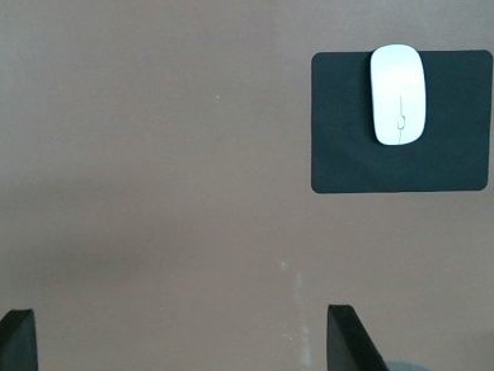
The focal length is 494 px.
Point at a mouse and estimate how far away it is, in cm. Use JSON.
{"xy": [398, 94], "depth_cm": 54.2}
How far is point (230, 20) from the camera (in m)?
0.553
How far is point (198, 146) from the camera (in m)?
0.569
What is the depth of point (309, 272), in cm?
58.4
